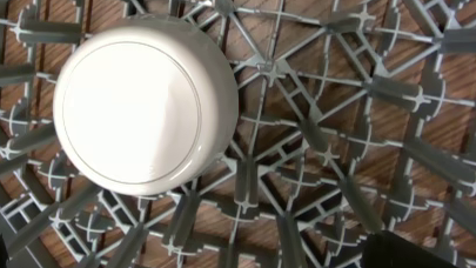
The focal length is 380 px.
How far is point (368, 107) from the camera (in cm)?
27.6
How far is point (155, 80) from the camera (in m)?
0.21
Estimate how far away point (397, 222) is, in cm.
27.9
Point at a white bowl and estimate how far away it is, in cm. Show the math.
Position in the image: (146, 112)
Opposite edges: (64, 150), (227, 61)
Span in pixels = √((227 − 64)² + (150 − 61)²) = 186 px
True span ≈ 11.6 cm
Distance from the camera = focal length × true span ÷ span in pixels = 380 × 11.6 ÷ 186 = 23.7 cm
